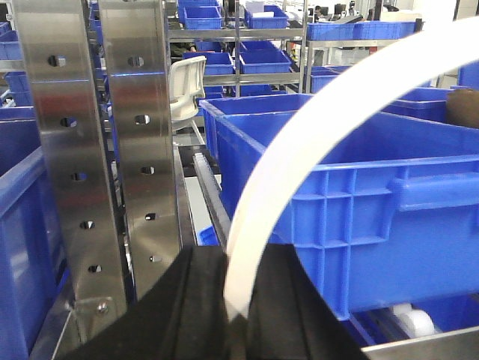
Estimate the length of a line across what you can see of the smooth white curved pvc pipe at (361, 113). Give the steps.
Physical span ≈ 7.4 cm
Edges: (228, 261), (440, 26)
Span in the image = √((440 - 228)² + (261 - 26)²) = 316 px
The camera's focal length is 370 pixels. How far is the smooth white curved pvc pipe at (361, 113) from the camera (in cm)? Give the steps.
Depth = focal length × physical span / span in the image = 370 × 7.4 / 316 = 8.7 cm
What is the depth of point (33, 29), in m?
0.27
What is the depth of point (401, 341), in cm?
32.4
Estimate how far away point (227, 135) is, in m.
0.55
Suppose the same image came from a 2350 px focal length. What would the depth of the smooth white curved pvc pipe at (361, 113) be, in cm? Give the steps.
Depth = focal length × physical span / span in the image = 2350 × 7.4 / 316 = 55.0 cm
